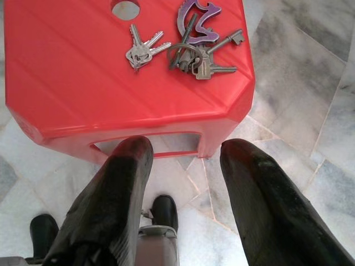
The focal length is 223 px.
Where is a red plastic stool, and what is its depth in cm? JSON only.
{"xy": [71, 71], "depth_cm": 22.9}
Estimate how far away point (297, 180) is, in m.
0.659
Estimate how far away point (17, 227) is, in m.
0.615
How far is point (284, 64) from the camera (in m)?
0.710
